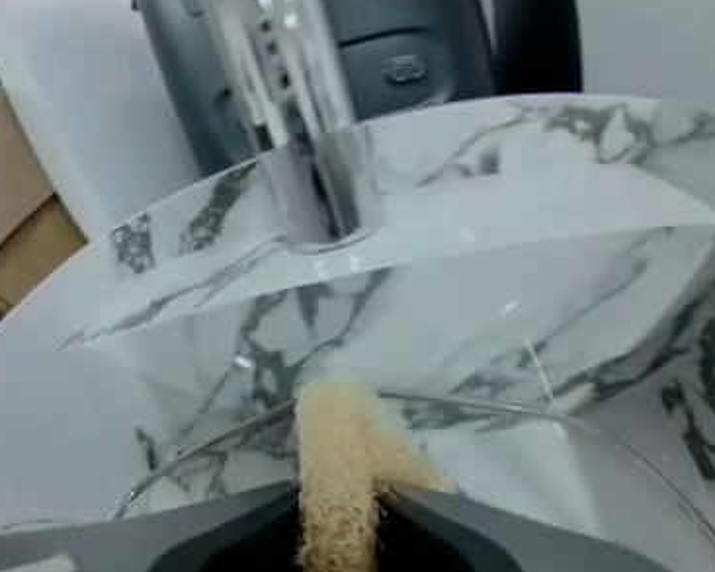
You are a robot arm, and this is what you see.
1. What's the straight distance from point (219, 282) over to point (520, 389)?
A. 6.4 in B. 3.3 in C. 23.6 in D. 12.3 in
A
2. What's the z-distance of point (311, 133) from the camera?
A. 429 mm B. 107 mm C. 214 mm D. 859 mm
B
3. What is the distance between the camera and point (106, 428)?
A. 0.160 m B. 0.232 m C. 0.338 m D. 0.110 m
A
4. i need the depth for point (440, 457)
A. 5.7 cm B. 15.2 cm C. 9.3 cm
B
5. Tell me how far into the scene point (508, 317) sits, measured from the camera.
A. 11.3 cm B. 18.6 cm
A
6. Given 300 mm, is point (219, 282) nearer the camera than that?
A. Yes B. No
A
